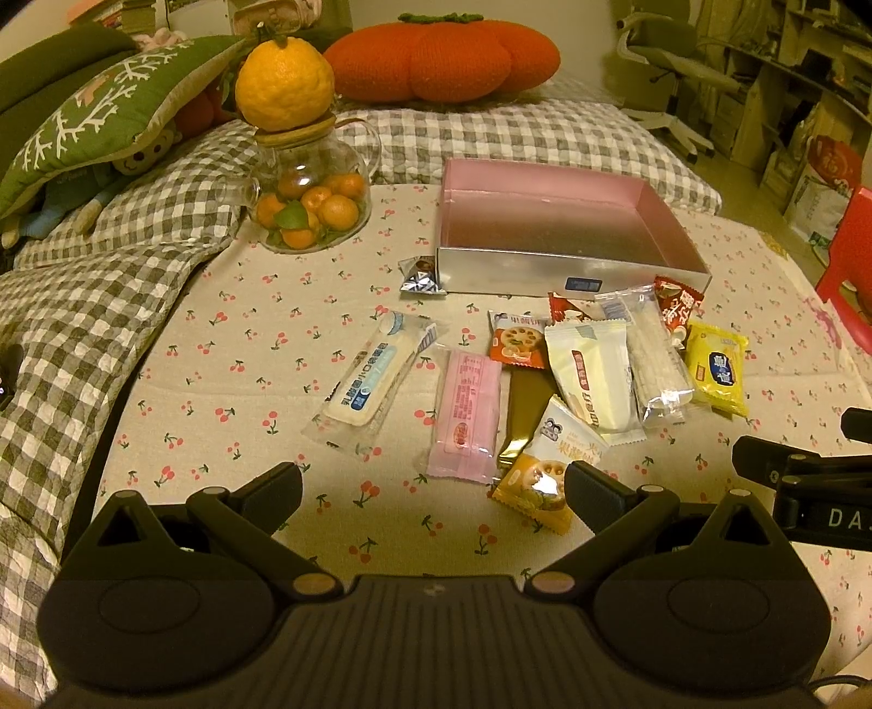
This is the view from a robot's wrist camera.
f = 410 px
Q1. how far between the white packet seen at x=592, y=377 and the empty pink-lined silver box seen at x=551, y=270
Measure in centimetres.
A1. 10.5 cm

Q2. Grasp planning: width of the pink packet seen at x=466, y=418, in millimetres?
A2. 37 mm

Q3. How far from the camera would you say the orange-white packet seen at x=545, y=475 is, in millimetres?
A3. 217 mm

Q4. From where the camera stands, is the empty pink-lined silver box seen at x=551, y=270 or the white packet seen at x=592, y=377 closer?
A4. the white packet

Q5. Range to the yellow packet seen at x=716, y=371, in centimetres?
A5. 25.5 cm

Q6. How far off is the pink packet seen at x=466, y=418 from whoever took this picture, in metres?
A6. 0.238 m

